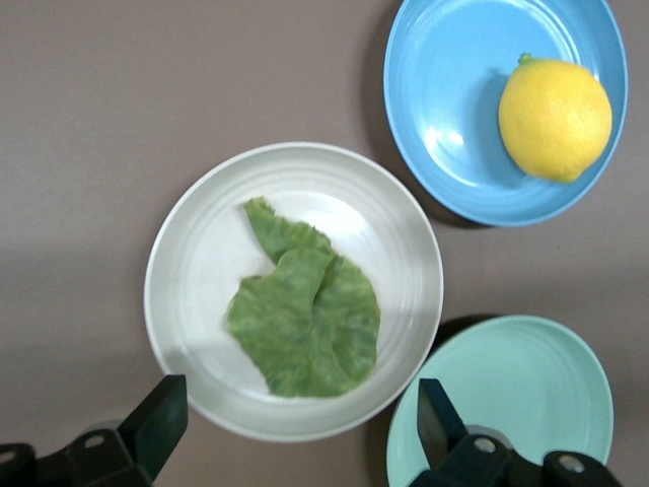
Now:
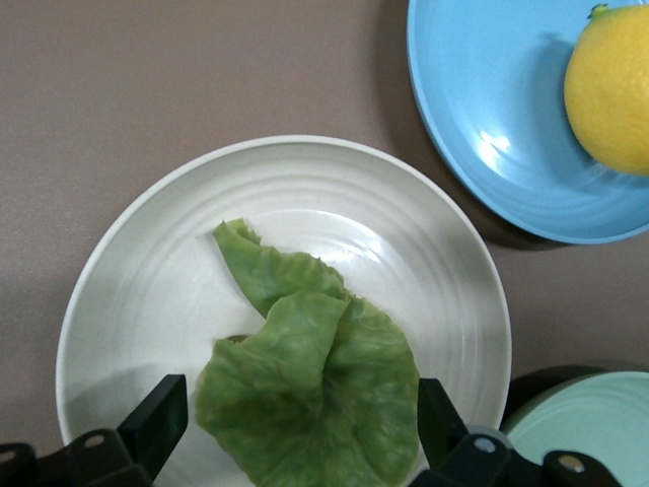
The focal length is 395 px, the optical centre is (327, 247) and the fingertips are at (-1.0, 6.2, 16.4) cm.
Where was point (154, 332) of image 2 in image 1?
[201, 270]
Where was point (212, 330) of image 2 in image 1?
[240, 271]
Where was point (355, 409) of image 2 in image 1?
[334, 330]
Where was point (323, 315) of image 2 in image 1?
[315, 264]
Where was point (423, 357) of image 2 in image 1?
[383, 300]
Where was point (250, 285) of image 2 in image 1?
[267, 242]
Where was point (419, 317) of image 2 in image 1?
[382, 271]
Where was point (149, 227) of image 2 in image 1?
[201, 200]
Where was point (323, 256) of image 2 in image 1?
[317, 224]
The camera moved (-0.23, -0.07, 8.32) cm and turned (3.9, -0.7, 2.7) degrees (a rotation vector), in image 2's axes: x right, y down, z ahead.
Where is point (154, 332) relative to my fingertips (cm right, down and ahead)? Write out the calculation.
Match in image 1: (201, 270)
Lens distortion: small
With the camera's turn undone = (201, 270) rotated by (-3.9, 0.7, -2.7) degrees = (207, 303)
Shift in x = 207 - 154 = 53 px
Pixels from centre = 207 - 327 = -120 px
Depth = (focal length * move right - pixels from centre * move ahead) / shift = (395 * (-0.23) - (-120) * 8.32) / 53 = (-90.85 - (-998.4)) / 53 = 907.55 / 53 = 17.1 cm
Right of the camera = (x - centre x) * depth / focal length = (154 - 327) * 17.1 / 395 = -7.5 cm
Down from the camera = (y - centre y) * depth / focal length = (332 - 247) * 17.1 / 395 = 3.7 cm
From the fingertips = (right, down, depth) - fingertips = (-7.5, 3.7, 17.1) - (-1.0, 6.2, 16.4) = (-6.5, -2.5, 0.7) cm
Would the fingertips close on that exact spot? no
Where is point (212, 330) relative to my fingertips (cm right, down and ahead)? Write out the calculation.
Match in image 1: (240, 271)
Lens distortion: small
With the camera's turn undone = (240, 271) rotated by (-3.9, 0.7, -2.7) degrees = (246, 302)
Shift in x = 246 - 212 = 34 px
Pixels from centre = 246 - 327 = -81 px
Depth = (focal length * move right - pixels from centre * move ahead) / shift = (395 * (-0.23) - (-81) * 8.32) / 34 = (-90.85 - (-673.92)) / 34 = 583.07 / 34 = 17.1 cm
Right of the camera = (x - centre x) * depth / focal length = (212 - 327) * 17.1 / 395 = -5.0 cm
Down from the camera = (y - centre y) * depth / focal length = (330 - 247) * 17.1 / 395 = 3.6 cm
From the fingertips = (right, down, depth) - fingertips = (-5.0, 3.6, 17.1) - (-1.0, 6.2, 16.4) = (-4.0, -2.6, 0.7) cm
Would the fingertips close on that exact spot? no
